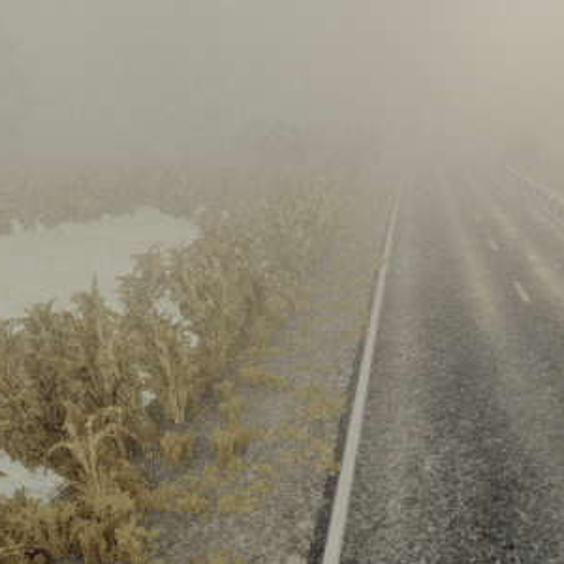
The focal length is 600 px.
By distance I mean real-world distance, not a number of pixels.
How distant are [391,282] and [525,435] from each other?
8.40m

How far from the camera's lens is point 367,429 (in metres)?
8.62

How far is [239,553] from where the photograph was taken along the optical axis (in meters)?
6.51

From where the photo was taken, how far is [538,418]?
8437 mm

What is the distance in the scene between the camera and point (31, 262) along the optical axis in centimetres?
2331

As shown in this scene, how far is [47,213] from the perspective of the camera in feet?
86.6

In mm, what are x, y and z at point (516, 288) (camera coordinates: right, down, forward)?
(6101, 184, 14931)

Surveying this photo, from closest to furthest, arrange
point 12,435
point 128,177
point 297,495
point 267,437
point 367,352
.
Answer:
point 297,495 → point 12,435 → point 267,437 → point 367,352 → point 128,177

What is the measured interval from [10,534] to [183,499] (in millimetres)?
1910

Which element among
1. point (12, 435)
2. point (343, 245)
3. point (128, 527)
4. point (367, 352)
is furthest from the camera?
point (343, 245)

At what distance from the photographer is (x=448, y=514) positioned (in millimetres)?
6534

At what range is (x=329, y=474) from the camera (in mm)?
7757

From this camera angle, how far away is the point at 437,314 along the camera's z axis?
1328 centimetres

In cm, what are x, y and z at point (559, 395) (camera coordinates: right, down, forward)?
(450, 185, 909)

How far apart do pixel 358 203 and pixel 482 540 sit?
24.8 metres

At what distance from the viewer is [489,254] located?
18.6 m

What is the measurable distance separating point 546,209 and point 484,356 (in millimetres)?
20162

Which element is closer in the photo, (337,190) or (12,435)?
(12,435)

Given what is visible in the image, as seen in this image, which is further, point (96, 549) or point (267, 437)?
point (267, 437)

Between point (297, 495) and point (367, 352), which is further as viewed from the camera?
point (367, 352)
